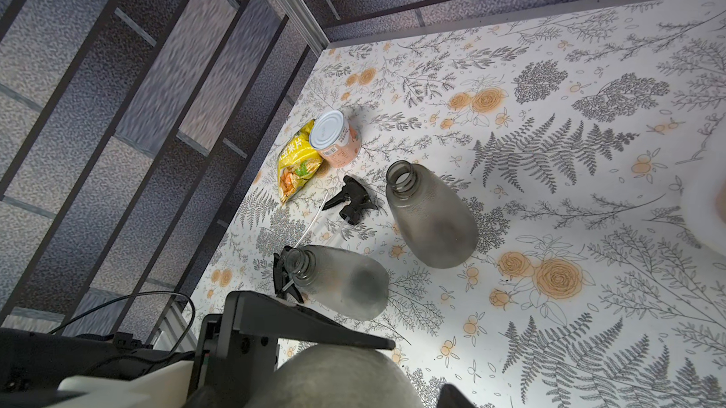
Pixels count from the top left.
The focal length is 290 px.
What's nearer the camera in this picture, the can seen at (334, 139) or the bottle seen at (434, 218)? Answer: bottle
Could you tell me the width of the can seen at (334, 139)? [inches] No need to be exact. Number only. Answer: 4
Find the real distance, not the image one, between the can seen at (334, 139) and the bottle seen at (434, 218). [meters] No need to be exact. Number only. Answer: 0.26
